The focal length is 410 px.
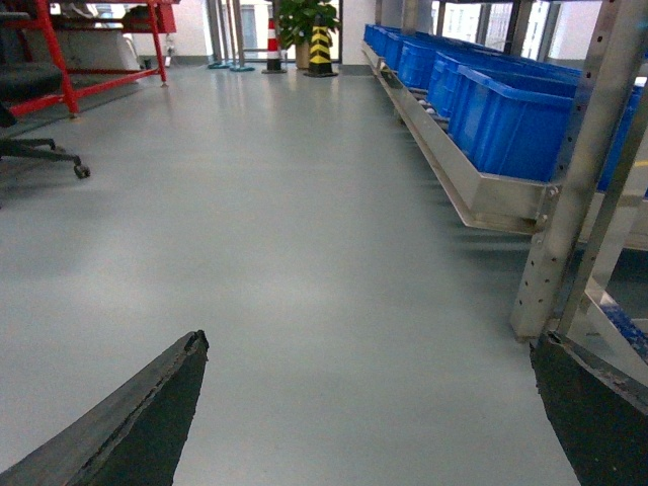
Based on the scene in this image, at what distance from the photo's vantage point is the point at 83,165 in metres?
1.881

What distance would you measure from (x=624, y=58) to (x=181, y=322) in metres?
0.964

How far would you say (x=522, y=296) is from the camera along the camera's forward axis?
2.799ft

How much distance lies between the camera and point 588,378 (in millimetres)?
79

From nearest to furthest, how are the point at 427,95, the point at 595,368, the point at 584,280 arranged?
the point at 595,368 < the point at 584,280 < the point at 427,95

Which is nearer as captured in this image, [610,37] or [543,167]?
[610,37]

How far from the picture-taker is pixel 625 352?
2.075ft

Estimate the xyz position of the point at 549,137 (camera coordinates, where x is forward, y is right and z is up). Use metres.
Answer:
(0.756, 0.409, 0.218)

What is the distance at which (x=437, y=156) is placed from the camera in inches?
40.98

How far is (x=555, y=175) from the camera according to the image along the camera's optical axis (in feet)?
2.376

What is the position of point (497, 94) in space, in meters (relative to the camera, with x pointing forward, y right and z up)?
(0.778, 0.321, 0.306)

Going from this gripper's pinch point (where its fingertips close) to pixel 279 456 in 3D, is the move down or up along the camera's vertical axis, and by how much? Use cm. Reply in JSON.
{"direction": "down", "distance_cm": 31.2}

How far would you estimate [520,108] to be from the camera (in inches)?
28.59

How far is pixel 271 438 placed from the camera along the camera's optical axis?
693mm

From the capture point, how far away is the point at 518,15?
7.174 ft

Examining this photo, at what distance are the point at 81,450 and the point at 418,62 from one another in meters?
1.680

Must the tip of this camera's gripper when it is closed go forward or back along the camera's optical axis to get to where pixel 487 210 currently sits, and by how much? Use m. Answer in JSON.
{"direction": "forward", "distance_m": 0.681}

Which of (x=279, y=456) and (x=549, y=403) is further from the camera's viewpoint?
(x=279, y=456)

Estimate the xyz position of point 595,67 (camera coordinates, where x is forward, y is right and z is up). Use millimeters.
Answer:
(604, 397, 279)

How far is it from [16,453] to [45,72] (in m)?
1.521

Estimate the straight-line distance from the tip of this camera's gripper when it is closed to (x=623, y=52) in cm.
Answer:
69.7

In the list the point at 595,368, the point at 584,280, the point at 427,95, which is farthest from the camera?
the point at 427,95

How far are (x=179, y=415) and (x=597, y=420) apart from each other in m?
0.085

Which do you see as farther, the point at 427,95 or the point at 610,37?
the point at 427,95

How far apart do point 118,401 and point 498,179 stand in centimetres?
77.5

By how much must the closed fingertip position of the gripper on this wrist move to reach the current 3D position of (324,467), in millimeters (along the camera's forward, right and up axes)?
(546, -20, -321)
